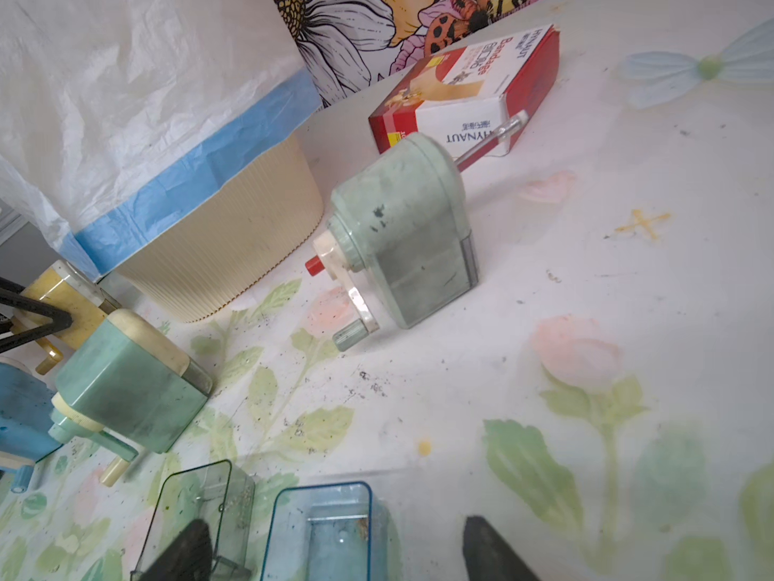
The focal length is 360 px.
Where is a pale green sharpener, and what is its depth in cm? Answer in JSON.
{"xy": [403, 243], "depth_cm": 18.5}
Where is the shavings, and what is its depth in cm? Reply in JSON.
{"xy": [369, 375], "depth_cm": 22.1}
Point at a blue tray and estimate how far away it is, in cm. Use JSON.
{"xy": [326, 552], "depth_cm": 17.3}
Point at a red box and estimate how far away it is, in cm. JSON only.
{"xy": [469, 89], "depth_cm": 29.1}
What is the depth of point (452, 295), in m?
0.219
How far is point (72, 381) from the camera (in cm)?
21.8
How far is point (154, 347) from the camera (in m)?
0.232
